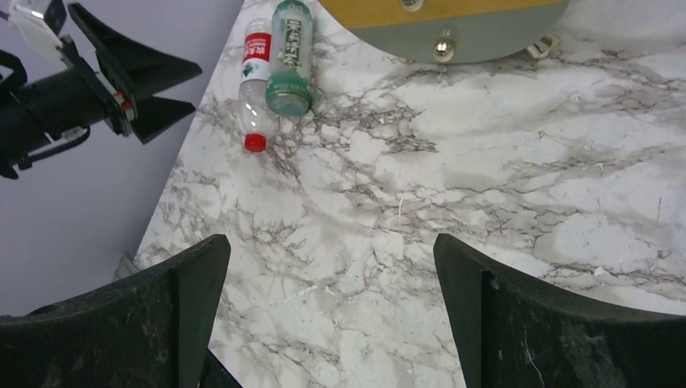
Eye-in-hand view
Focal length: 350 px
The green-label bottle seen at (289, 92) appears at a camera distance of 49 cm.
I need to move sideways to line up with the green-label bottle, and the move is 7 cm to the left.
